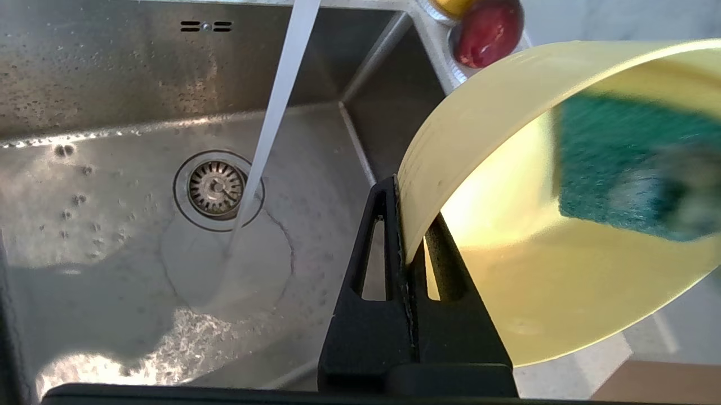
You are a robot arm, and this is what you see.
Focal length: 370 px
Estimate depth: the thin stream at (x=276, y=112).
23 cm
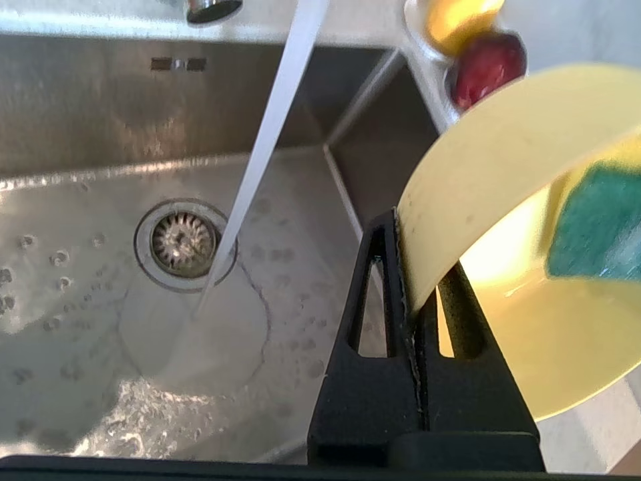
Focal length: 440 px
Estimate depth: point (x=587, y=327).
16 cm
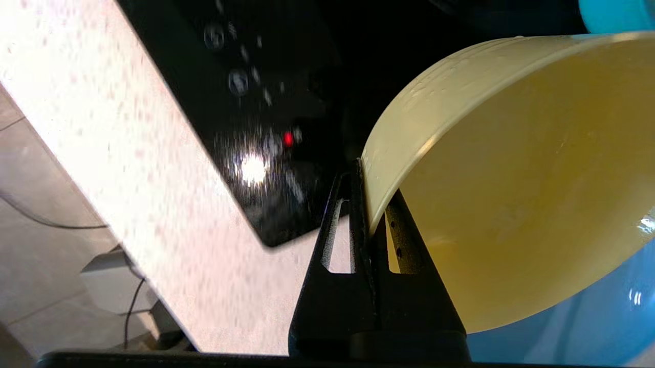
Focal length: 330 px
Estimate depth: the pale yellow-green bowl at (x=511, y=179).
16 cm
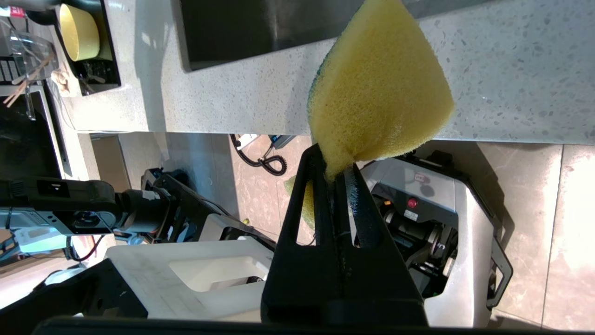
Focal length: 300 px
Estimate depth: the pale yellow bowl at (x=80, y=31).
68 cm
